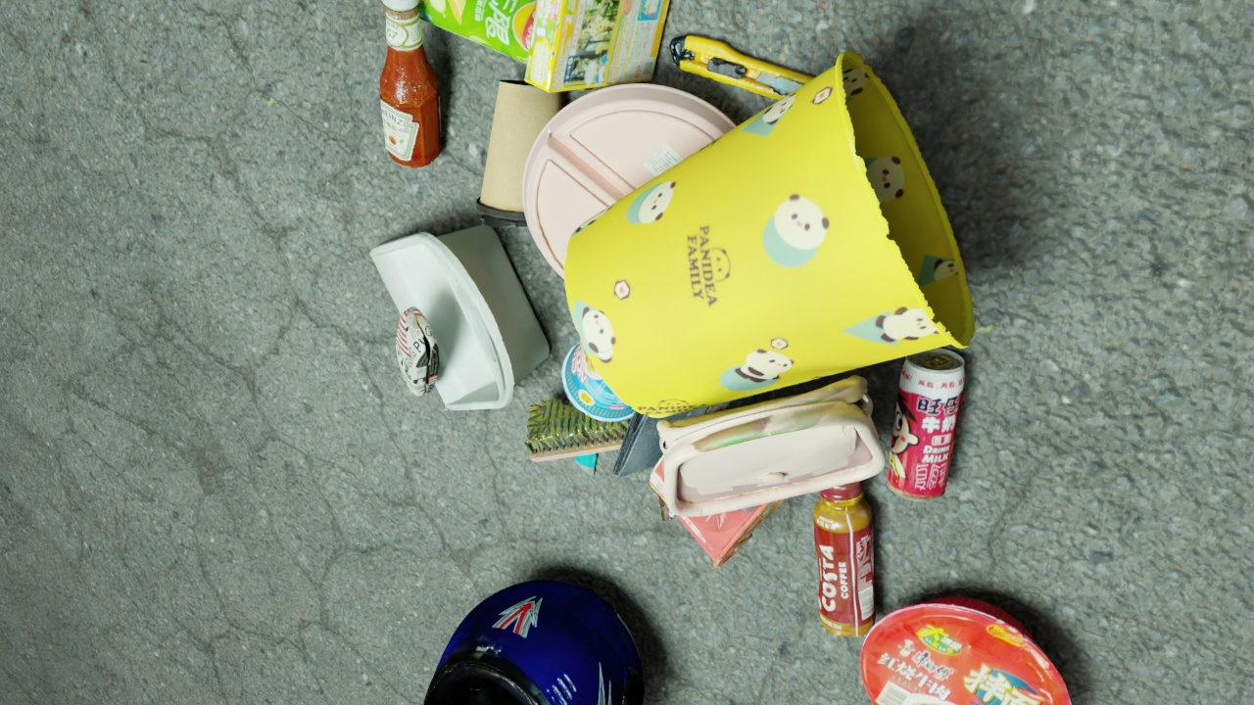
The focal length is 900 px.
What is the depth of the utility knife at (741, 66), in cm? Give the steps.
Edges: (669, 44), (800, 87)
True size across the line of sight ~ 11.9 cm
Size in the image = sqrt((800 - 669)**2 + (87 - 44)**2) = 138 px
Depth = focal length * true size / size in the image = 900 * 11.9 / 138 = 77.6 cm
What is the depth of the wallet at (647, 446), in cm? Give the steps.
Edges: (614, 473), (711, 408)
True size across the line of sight ~ 12.0 cm
Size in the image = sqrt((711 - 614)**2 + (473 - 408)**2) = 117 px
Depth = focal length * true size / size in the image = 900 * 12.0 / 117 = 92.3 cm
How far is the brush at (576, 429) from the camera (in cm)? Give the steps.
Edges: (526, 436), (627, 422)
True size across the line of sight ~ 11.2 cm
Size in the image = sqrt((627 - 526)**2 + (436 - 422)**2) = 102 px
Depth = focal length * true size / size in the image = 900 * 11.2 / 102 = 98.8 cm
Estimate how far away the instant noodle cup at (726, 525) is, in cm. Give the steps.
Edges: (653, 468), (771, 513)
True size across the line of sight ~ 12.6 cm
Size in the image = sqrt((771 - 653)**2 + (513 - 468)**2) = 126 px
Depth = focal length * true size / size in the image = 900 * 12.6 / 126 = 90.0 cm
